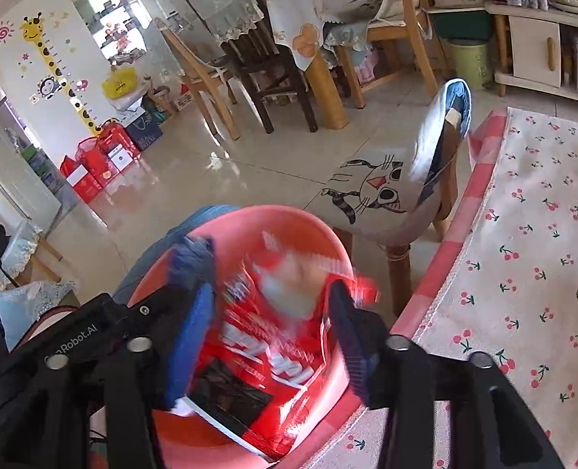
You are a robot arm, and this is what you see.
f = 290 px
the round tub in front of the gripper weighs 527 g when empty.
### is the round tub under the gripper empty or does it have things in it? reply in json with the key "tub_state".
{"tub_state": "has things in it"}

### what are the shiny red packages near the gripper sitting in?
they're sitting in a round pinkish-red tub.

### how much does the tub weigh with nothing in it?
it weighs 527 g when empty.

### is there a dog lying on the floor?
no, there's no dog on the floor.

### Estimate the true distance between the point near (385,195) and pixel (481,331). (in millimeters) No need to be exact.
The distance is about 414 mm.

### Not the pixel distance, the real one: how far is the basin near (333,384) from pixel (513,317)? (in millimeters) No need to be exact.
Just about 135 mm.

